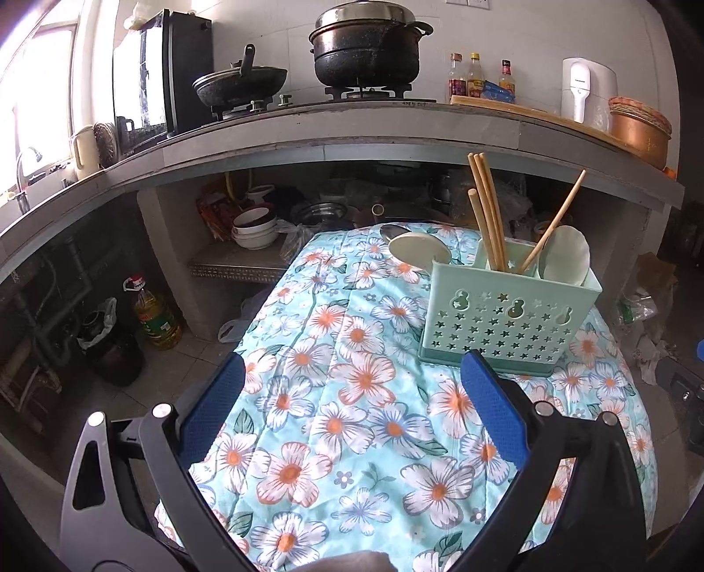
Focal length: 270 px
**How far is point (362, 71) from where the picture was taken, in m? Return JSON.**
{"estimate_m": 0.480}

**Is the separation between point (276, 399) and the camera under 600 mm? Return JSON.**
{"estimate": true}

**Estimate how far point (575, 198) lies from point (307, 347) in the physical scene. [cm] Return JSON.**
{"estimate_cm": 94.9}

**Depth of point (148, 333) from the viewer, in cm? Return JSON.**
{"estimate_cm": 89.3}

